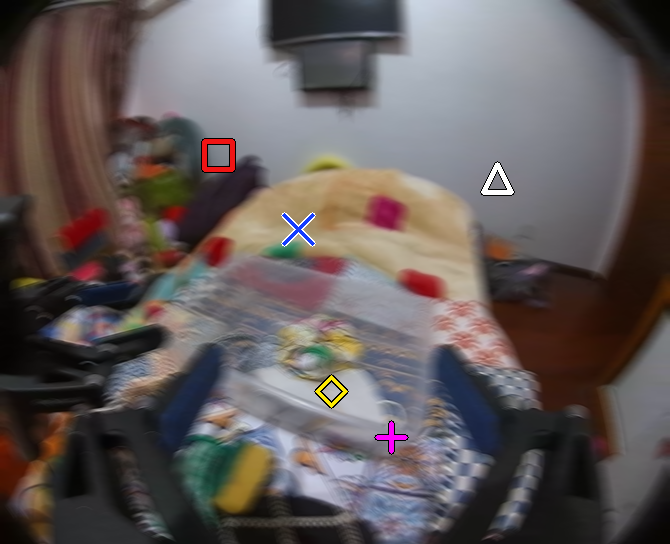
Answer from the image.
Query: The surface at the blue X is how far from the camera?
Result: Looks like 67.4 cm.
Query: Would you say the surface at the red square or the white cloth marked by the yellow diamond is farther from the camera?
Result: The surface at the red square is further away.
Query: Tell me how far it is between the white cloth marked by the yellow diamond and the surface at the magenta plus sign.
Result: That's roughly 6.4 cm.
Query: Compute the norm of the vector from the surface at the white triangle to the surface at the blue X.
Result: Estimated: 123.7 cm.
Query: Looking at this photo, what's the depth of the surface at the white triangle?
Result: Close to 116.4 cm.
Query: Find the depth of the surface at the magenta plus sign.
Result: About 15.5 cm.
